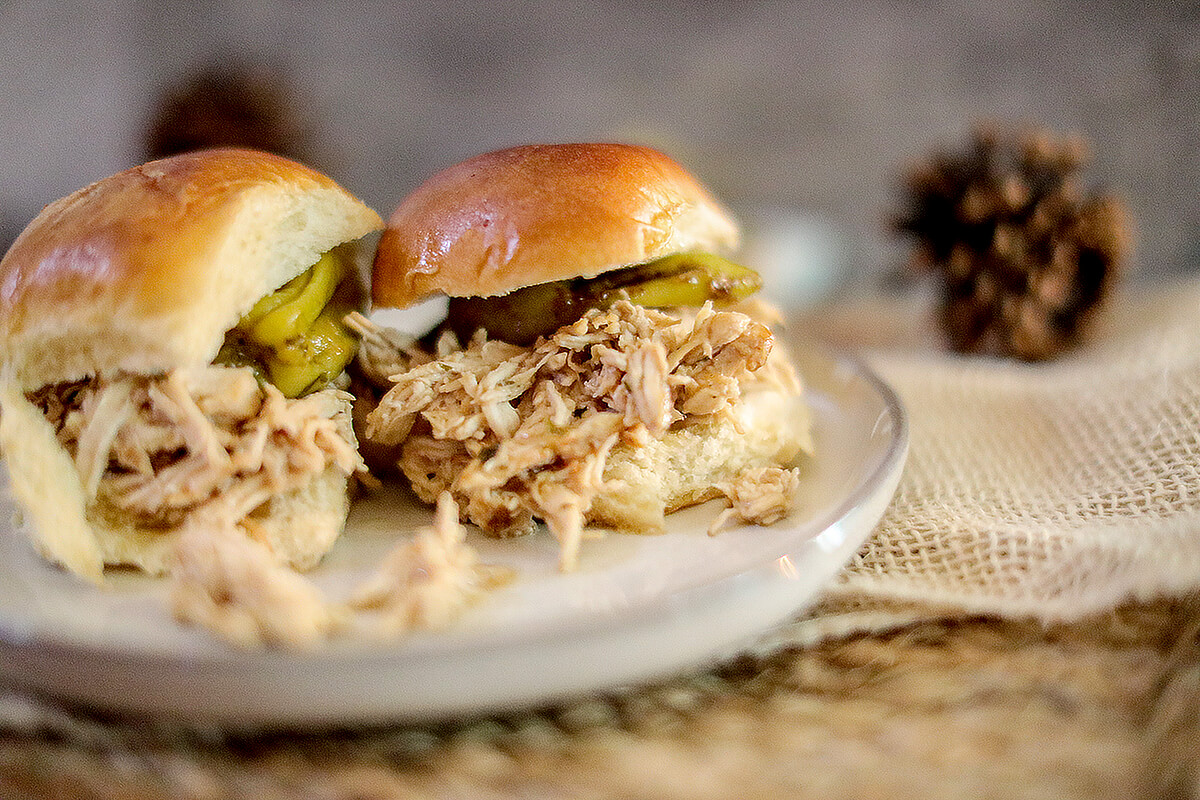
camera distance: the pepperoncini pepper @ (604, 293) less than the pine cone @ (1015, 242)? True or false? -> True.
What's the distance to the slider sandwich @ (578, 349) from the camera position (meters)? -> Around 0.177 meters.
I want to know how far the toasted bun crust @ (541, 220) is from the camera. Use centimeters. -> Around 17.2 centimeters.
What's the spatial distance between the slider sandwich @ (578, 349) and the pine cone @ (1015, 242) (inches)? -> Around 5.8 inches.
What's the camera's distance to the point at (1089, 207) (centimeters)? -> Around 27.0 centimeters.
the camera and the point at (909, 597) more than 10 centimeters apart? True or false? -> True.
